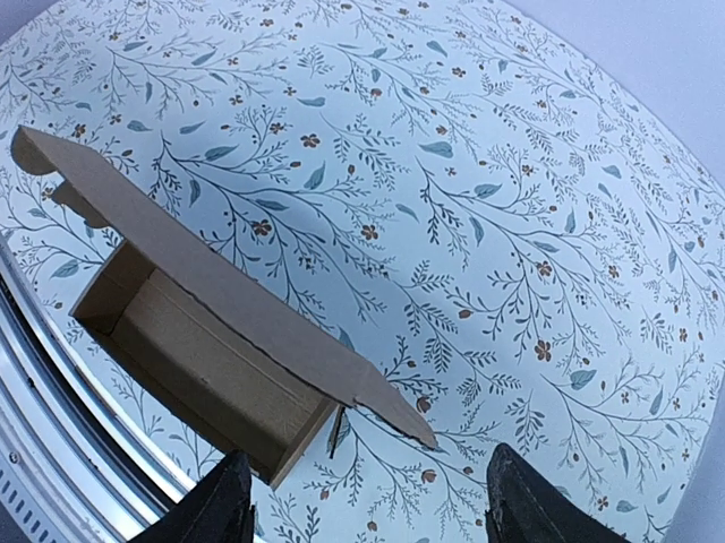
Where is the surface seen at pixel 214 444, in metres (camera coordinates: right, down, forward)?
(-0.098, 0.114, 0.222)

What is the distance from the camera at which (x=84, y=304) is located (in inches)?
8.62

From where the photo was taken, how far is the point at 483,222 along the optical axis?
1.099ft

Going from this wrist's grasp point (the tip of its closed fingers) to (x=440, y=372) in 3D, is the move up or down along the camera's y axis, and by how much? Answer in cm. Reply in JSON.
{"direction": "down", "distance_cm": 2.7}

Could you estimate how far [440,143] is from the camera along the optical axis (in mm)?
358

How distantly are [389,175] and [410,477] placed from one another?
25.2 cm

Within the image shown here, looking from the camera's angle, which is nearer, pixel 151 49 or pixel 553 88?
pixel 151 49

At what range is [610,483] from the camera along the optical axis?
27.0 centimetres

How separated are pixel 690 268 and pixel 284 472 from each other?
1.621ft

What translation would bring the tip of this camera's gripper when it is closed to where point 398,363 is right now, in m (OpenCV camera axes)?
(0.025, 0.019, 0.193)

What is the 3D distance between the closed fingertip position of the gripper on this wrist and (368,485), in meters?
0.192

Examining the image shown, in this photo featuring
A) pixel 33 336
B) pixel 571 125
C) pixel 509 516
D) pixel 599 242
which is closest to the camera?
pixel 509 516

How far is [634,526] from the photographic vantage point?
25.6 cm

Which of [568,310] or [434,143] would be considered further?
[434,143]

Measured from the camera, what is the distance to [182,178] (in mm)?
312

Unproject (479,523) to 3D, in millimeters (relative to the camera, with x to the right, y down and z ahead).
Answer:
(91, 201, 250)

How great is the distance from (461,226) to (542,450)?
0.678ft

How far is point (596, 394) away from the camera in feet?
0.972

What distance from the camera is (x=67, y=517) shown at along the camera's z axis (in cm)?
20.3

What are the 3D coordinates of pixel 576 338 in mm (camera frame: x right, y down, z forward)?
(192, 63, 311)

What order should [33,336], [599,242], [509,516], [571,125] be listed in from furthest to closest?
[571,125]
[599,242]
[33,336]
[509,516]

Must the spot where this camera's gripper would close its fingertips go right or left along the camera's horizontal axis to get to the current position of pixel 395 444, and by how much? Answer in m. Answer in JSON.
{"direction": "right", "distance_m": 0.022}

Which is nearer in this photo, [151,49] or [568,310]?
[568,310]

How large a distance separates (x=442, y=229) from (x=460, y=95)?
0.557 feet

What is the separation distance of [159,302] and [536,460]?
1.086 feet

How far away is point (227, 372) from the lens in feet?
0.867

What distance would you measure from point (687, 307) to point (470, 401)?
30.8cm
